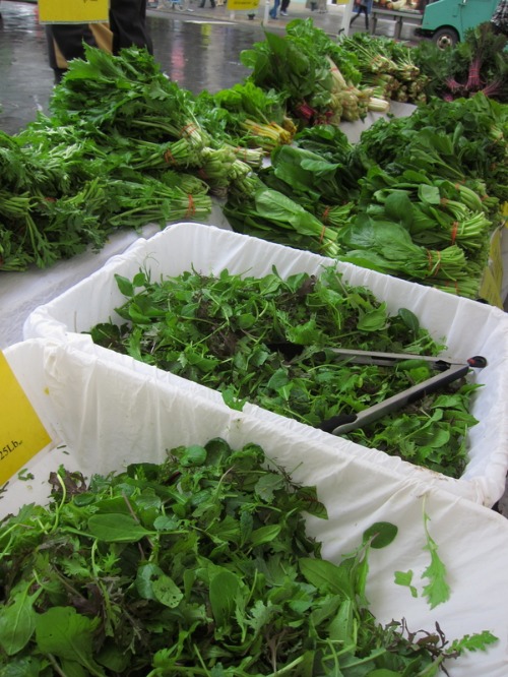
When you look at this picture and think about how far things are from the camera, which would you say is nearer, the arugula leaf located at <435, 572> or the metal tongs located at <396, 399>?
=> the arugula leaf
